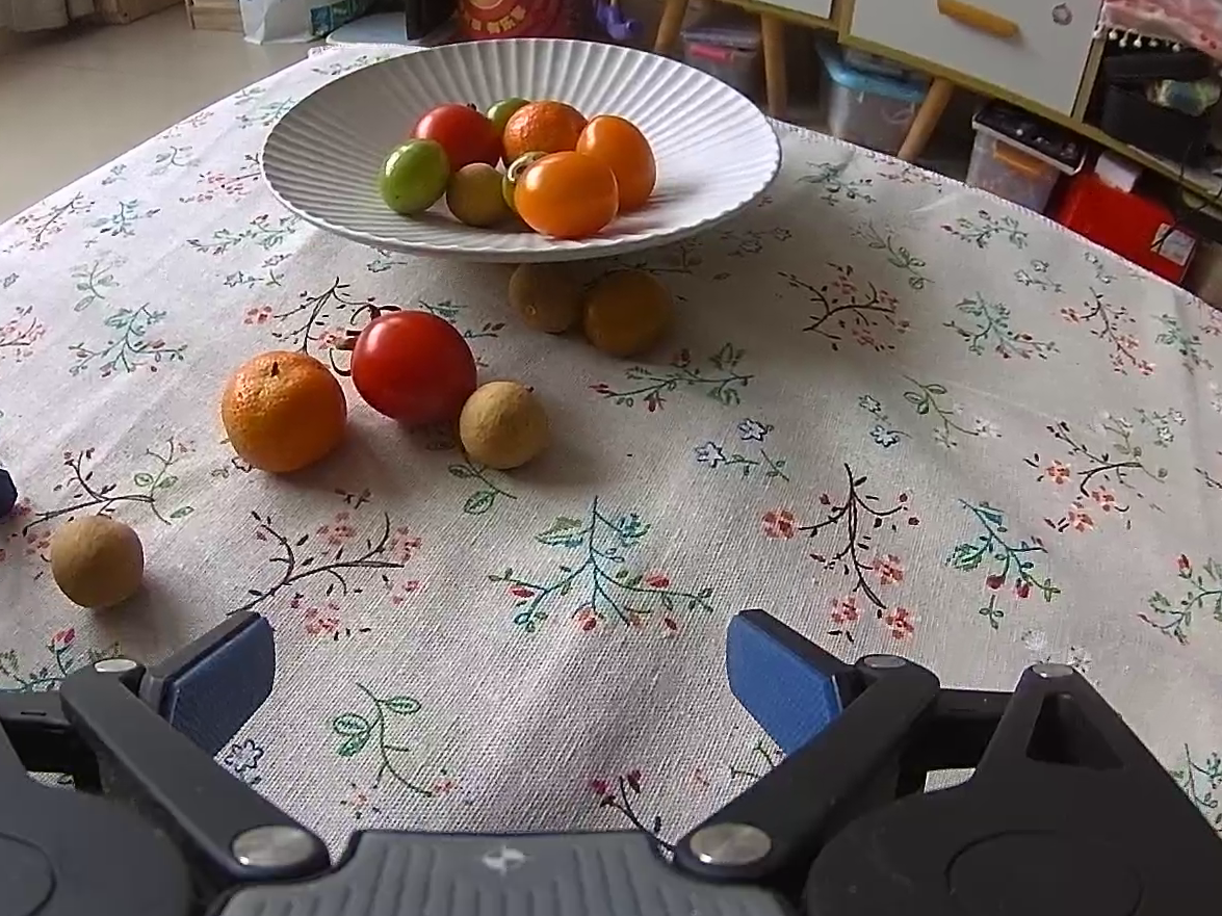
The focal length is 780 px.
> If a robot that mixes up left and right were told to grab the one on the left in this view, which of the orange fruit near <284, 402> or the orange tomato near <567, 195> would it grab?
The orange tomato.
> If we cropped this photo down to only its left half, would the red tomato near <411, 360> still be in it?
Yes.
> Ranking the objects by how close they appear to the image's bottom edge, closest first, does the red tomato near <411, 360> rank above the orange tomato near <567, 195>?
Yes.
> Looking from the camera, should the label 'the orange tomato near <567, 195> is on the right of the orange fruit near <284, 402>' be rejected?
No.
